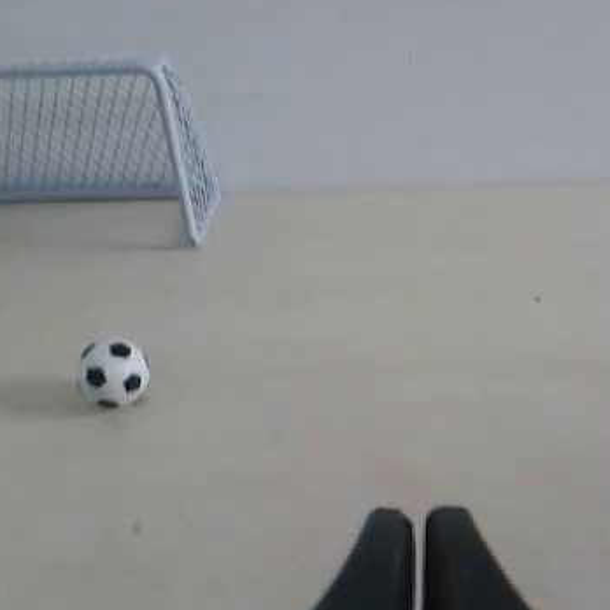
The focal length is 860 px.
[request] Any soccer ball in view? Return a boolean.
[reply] true
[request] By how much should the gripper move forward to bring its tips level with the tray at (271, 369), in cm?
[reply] The camera can't see the tray from here.
